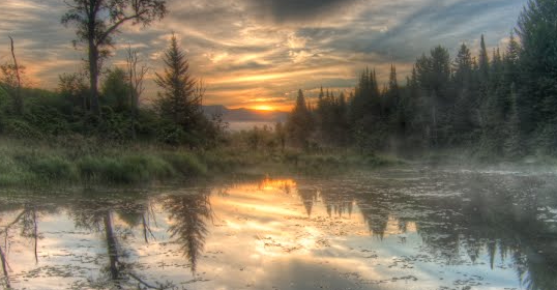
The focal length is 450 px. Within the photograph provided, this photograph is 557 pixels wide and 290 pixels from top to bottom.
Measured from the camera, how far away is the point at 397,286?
6.58 m

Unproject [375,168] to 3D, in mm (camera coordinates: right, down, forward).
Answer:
(7962, 1928, 35945)

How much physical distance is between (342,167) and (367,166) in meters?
3.85

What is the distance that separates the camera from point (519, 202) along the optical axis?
14.6m

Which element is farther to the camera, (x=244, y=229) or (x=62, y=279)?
(x=244, y=229)

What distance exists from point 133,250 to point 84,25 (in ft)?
66.8

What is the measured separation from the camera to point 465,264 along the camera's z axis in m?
7.51

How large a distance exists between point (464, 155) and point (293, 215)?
4531cm

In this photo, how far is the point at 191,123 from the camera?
3651cm

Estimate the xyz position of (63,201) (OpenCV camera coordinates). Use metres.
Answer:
(-6.39, 1.80, 15.10)

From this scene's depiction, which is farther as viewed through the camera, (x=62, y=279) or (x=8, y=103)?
(x=8, y=103)

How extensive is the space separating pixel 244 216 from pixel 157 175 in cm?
1003

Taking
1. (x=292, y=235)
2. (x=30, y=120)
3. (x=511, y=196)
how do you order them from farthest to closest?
(x=30, y=120), (x=511, y=196), (x=292, y=235)

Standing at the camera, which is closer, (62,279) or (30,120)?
(62,279)

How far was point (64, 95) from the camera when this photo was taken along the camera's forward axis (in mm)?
37554

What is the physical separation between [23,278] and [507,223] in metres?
10.3

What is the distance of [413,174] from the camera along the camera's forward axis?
29438 millimetres

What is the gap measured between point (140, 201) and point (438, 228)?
31.0ft

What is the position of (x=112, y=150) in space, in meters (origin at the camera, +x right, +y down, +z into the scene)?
(-7.51, 0.38, 22.90)

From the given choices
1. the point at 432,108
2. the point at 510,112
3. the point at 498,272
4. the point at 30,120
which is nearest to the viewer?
the point at 498,272

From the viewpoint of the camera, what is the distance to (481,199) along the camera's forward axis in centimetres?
1583

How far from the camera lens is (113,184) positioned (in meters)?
19.5

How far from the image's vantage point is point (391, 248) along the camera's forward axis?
8.88m
